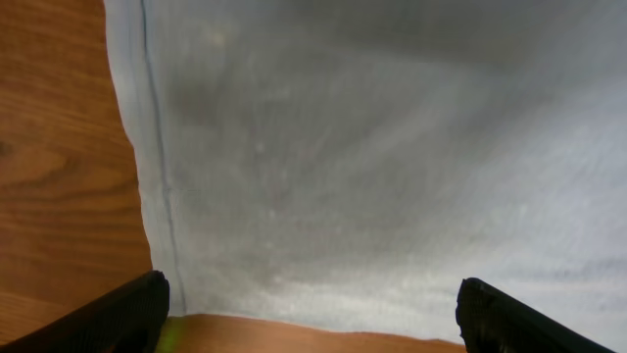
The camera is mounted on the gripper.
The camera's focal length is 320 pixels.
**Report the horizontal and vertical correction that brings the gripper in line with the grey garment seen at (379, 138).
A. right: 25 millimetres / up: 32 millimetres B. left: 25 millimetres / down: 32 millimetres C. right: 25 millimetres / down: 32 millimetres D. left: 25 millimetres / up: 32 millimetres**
A. right: 25 millimetres / up: 32 millimetres

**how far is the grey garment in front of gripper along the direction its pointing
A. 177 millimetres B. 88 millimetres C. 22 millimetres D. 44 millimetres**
D. 44 millimetres

